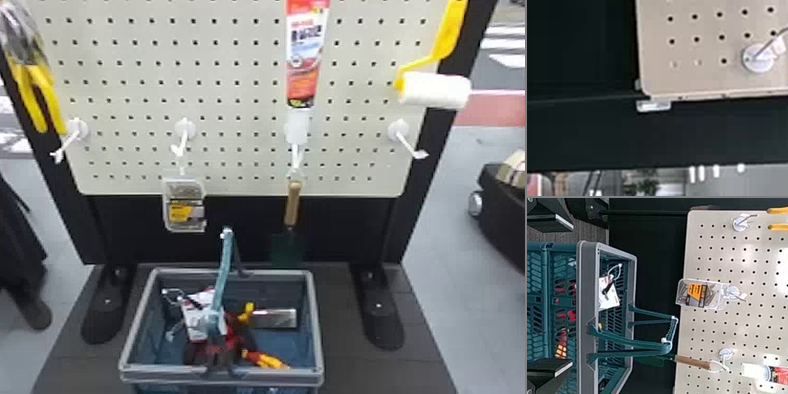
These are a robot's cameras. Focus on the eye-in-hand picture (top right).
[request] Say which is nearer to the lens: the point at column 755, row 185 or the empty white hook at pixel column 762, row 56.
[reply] The empty white hook at pixel column 762, row 56
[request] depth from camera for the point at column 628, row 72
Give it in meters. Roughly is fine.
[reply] 0.56 meters
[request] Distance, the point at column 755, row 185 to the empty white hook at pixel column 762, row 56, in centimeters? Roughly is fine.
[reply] 412 centimeters
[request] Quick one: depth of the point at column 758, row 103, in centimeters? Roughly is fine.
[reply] 55 centimeters
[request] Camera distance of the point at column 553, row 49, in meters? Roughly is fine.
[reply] 0.57 meters
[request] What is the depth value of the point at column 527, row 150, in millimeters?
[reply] 547 millimeters
